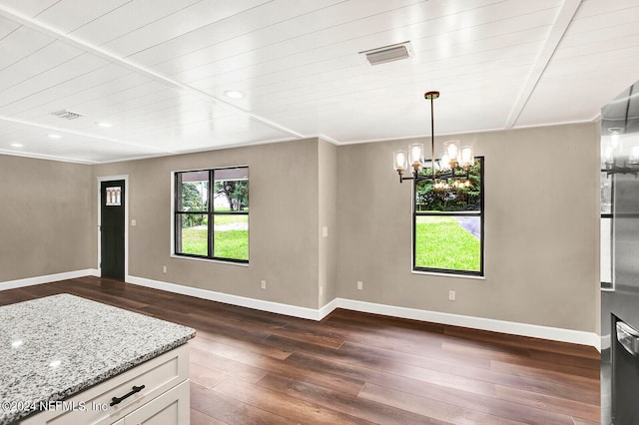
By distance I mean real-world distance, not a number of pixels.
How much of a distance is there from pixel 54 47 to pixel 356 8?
1.81 metres

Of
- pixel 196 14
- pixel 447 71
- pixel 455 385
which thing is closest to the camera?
pixel 196 14

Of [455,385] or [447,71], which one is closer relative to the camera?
[447,71]

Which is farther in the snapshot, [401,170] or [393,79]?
[401,170]

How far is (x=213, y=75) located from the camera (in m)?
2.26

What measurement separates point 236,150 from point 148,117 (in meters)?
1.65

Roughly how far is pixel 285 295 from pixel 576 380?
323 centimetres

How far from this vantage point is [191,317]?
13.9 feet

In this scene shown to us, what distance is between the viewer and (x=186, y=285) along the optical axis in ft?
17.6

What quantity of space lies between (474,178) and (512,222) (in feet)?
2.27

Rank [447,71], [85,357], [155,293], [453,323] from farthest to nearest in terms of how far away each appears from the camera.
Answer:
[155,293], [453,323], [447,71], [85,357]

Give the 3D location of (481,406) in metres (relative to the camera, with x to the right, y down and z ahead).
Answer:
(1.23, 1.47, 2.35)

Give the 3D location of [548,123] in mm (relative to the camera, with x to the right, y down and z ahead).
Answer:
(2551, -995, 3461)

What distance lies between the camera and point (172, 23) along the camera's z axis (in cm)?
163

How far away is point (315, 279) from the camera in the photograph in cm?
418

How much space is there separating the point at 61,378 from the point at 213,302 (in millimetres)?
4044

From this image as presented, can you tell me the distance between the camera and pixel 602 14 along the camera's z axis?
153 centimetres

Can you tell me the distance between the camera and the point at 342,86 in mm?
2461

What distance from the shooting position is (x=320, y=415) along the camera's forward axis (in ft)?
7.36

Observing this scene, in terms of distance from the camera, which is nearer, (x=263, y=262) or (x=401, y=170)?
(x=401, y=170)

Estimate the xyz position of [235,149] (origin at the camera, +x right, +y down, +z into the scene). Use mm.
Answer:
(-1329, -999, 4898)

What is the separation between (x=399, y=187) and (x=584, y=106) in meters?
2.01

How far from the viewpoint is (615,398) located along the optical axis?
43.1 inches
